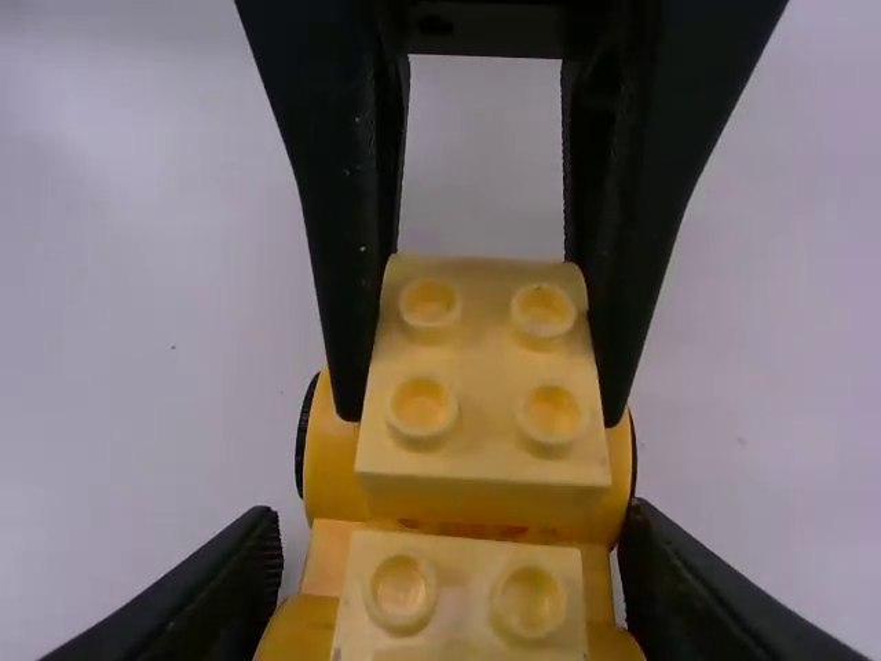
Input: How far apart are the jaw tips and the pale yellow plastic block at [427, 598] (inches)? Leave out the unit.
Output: 1.2
